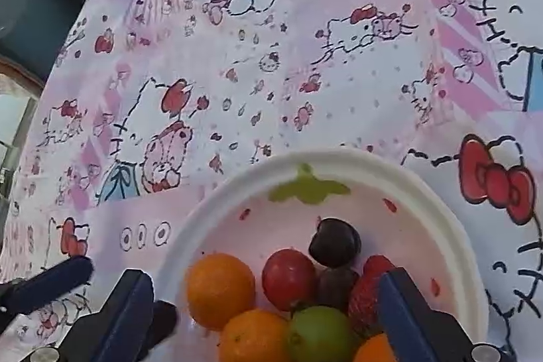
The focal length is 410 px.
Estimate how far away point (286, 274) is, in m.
0.208
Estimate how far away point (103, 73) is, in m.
0.421
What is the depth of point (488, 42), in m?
0.198
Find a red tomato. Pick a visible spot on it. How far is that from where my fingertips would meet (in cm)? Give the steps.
Where the fingertips would meet: pixel (267, 282), depth ≈ 12.9 cm
Red tomato: pixel (290, 278), depth ≈ 20.6 cm
Ahead = object depth − fingertip depth = 20.6 − 12.9 = 7.7 cm
Right of the fingertips ≈ 1.2 cm
Down from the fingertips ≈ 2.0 cm
Distance = √(ahead² + right² + down²) = √(7.7² + 1.2² + 2.0²) = 8.0 cm
